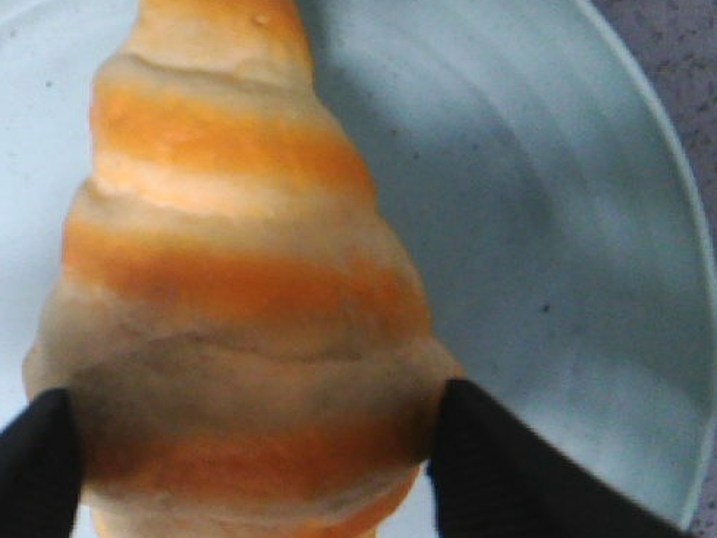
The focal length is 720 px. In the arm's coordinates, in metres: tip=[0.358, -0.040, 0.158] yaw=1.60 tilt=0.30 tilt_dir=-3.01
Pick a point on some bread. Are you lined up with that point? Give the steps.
Bread: pixel (235, 332)
Where the gripper would land: (266, 439)
Error right in the picture ≈ -0.003 m
Error up in the picture ≈ 0.018 m
Picture right, in the arm's axes = (cos(yaw), sin(yaw)) = (cos(1.60), sin(1.60)) = (-0.029, 1.000)
Picture up, in the arm's axes = (-sin(yaw), cos(yaw)) = (-1.000, -0.029)
Move = error right × picture right + error up × picture up = -0.003 × (-0.029, 1.000) + 0.018 × (-1.000, -0.029) = (-0.018, -0.004) m
New position = tip + move = (0.358, -0.040) + (-0.018, -0.004) = (0.340, -0.044) m
Distance to move = √((-0.018)² + (-0.004)²) = 0.018 m
Lined up (within 0.02 m)? 0.018 < 0.02, so yes
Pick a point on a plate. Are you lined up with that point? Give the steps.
Plate: pixel (515, 135)
Where the gripper would land: (266, 439)
Error right in the picture ≈ 0.056 m
Error up in the picture ≈ 0.051 m
Picture right, in the arm's axes = (cos(yaw), sin(yaw)) = (cos(1.60), sin(1.60)) = (-0.029, 1.000)
Picture up, in the arm's axes = (-sin(yaw), cos(yaw)) = (-1.000, -0.029)
Move = error right × picture right + error up × picture up = 0.056 × (-0.029, 1.000) + 0.051 × (-1.000, -0.029) = (-0.053, 0.055) m
New position = tip + move = (0.358, -0.040) + (-0.053, 0.055) = (0.305, 0.015) m
Distance to move = √((-0.053)² + 0.055²) = 0.076 m
Lined up (within 0.02 m)? 0.076 ≥ 0.02, so no
